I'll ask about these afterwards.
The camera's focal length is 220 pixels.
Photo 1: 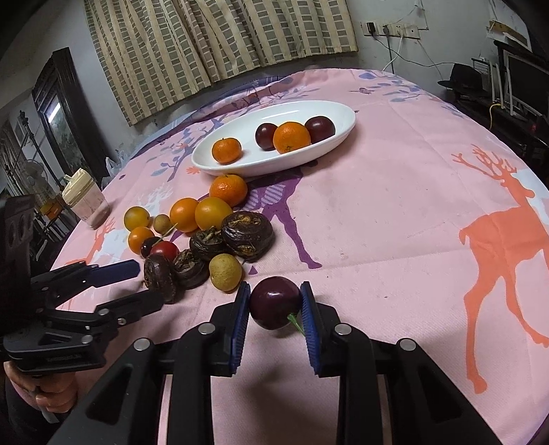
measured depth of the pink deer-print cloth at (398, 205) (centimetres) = 17
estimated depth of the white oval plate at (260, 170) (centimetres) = 23
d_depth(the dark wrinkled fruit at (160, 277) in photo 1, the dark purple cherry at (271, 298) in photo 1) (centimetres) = 4
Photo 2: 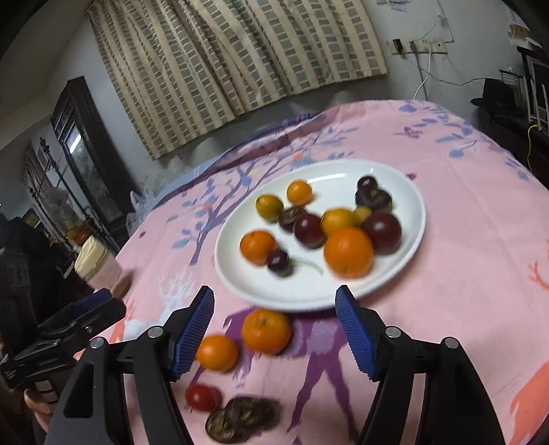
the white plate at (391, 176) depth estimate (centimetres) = 25
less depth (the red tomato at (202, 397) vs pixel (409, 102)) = red tomato at (202, 397)
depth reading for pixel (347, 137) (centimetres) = 48
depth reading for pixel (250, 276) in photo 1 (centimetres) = 17
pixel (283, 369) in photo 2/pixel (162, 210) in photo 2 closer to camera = pixel (283, 369) in photo 2
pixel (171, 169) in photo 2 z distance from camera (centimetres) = 134
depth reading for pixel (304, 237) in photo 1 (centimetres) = 18
